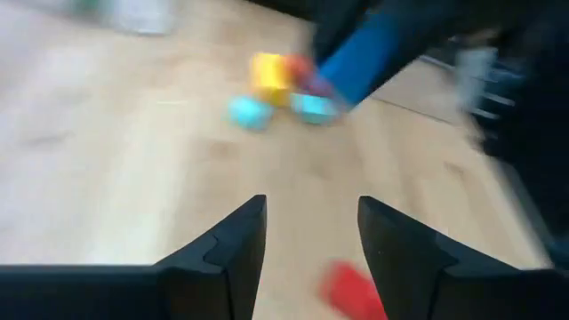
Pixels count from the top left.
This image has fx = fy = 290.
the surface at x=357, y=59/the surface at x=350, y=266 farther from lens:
the surface at x=350, y=266
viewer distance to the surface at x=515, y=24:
13.2 cm
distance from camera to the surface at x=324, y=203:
27.5 cm
